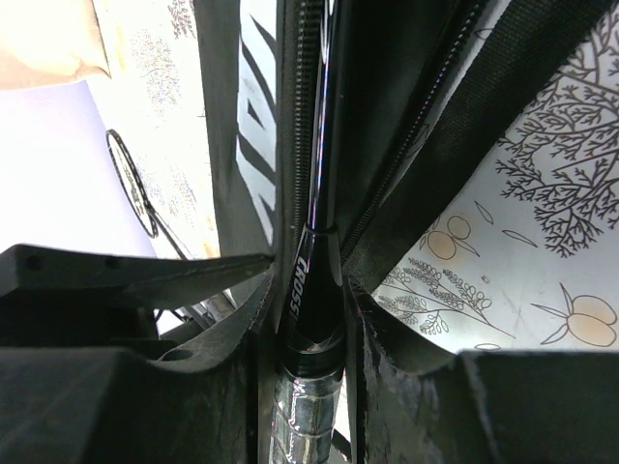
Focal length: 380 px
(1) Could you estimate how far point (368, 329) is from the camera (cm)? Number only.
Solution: 9.0
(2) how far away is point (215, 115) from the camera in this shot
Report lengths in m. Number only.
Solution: 0.244
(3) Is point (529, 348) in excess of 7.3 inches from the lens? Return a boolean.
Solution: false
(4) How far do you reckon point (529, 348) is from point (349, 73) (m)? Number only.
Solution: 0.102
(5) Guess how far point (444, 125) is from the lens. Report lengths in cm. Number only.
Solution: 10.8
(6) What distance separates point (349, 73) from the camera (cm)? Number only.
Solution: 11.9
